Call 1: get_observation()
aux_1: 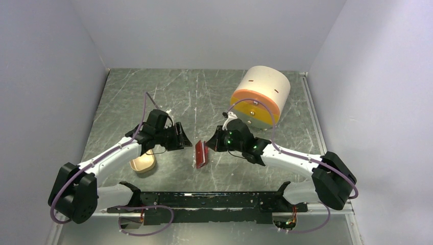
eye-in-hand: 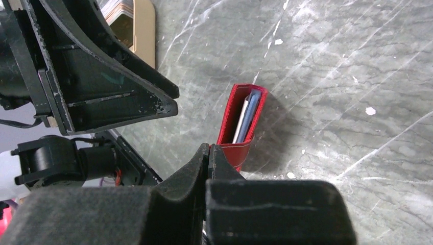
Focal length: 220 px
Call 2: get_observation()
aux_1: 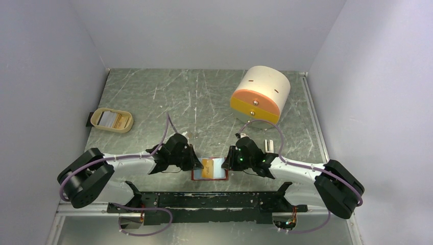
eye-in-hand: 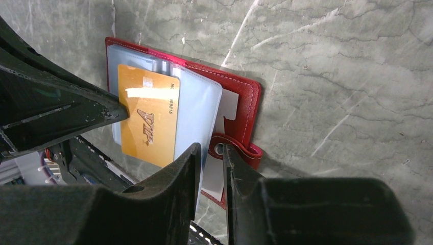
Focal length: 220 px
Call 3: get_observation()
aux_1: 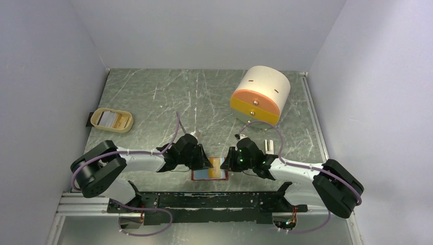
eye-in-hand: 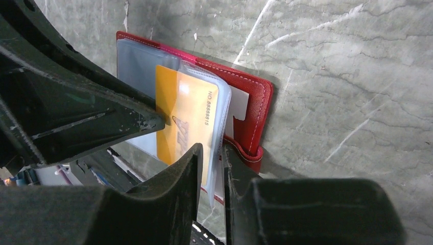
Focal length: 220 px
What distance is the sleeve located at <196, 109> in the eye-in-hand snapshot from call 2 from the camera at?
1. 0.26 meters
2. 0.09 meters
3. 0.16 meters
3
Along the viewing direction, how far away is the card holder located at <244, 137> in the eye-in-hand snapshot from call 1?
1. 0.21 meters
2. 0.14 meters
1
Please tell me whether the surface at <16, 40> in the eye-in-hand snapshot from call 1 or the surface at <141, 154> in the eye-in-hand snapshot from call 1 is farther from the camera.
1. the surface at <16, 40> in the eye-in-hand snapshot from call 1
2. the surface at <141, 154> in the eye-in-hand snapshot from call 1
2
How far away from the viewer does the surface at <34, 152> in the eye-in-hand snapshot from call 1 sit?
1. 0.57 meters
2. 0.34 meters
2
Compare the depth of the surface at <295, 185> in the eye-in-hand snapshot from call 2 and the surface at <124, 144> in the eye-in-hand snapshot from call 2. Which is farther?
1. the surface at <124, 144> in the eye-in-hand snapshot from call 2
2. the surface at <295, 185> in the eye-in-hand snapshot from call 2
1
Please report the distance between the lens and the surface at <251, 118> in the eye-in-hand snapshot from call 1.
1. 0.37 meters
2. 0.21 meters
2
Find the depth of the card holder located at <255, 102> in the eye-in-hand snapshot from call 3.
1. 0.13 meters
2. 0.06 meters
1
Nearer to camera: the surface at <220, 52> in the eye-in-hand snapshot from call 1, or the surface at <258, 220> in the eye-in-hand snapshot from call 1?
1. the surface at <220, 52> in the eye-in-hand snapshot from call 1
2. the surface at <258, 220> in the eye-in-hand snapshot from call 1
2
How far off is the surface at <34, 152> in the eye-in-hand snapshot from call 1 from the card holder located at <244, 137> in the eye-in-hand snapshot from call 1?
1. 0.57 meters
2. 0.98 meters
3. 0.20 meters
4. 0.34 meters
4
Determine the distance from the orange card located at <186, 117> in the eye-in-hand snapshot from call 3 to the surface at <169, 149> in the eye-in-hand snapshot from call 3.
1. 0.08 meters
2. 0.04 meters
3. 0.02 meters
2
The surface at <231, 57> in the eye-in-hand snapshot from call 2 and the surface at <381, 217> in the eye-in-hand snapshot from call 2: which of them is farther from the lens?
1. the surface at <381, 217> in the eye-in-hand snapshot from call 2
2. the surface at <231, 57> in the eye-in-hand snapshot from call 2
2
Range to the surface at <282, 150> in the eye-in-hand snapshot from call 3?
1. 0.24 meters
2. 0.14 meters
2
